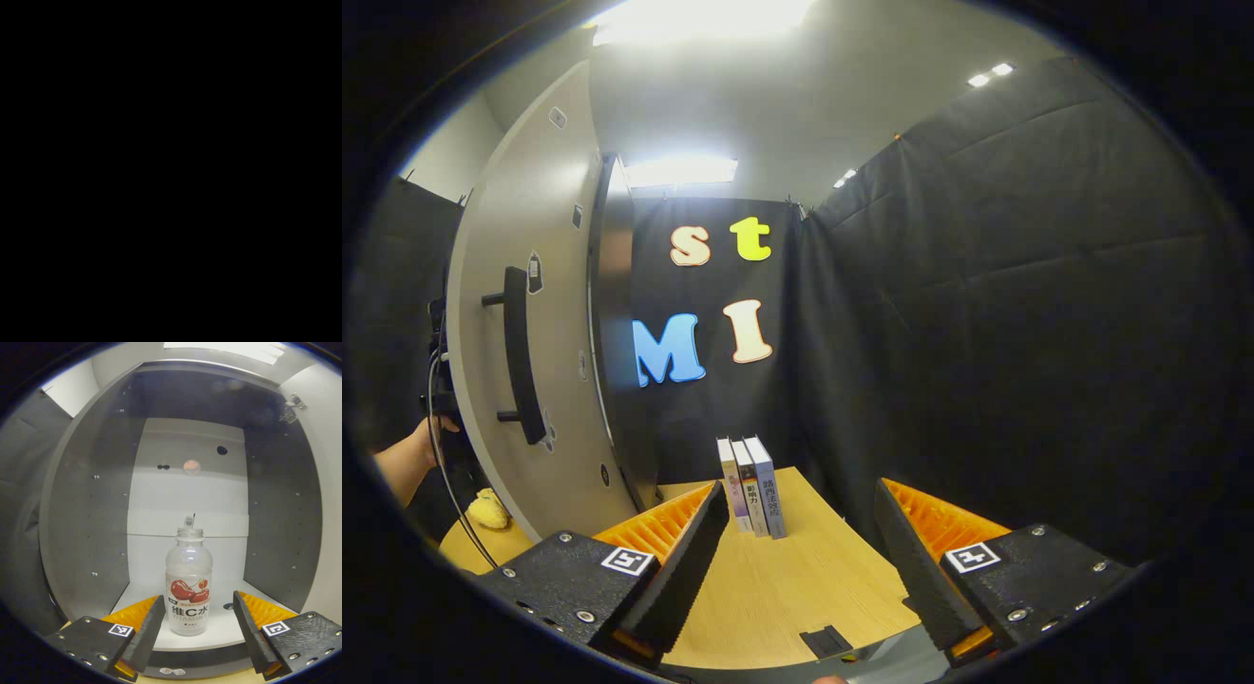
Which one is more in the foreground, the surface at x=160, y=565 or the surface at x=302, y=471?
Looking at the surface at x=160, y=565 and the surface at x=302, y=471, what sits nearer the lens is the surface at x=302, y=471.

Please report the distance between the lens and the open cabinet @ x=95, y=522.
From the viewpoint of this photo, the open cabinet @ x=95, y=522 is 23.6 centimeters away.

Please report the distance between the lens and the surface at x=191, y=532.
The estimated depth of the surface at x=191, y=532 from the camera is 17.6 centimeters.

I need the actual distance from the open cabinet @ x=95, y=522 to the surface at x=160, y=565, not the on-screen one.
The actual distance between the open cabinet @ x=95, y=522 and the surface at x=160, y=565 is close to 26.3 centimeters.

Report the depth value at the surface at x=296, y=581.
The camera sees the surface at x=296, y=581 at a depth of 19.5 centimeters.

